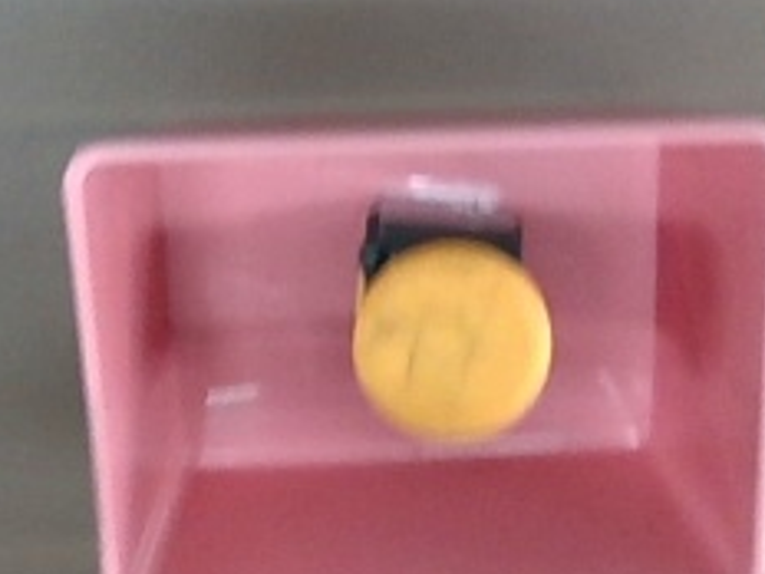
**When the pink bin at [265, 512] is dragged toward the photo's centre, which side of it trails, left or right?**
left

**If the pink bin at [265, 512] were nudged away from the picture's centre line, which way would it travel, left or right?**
left

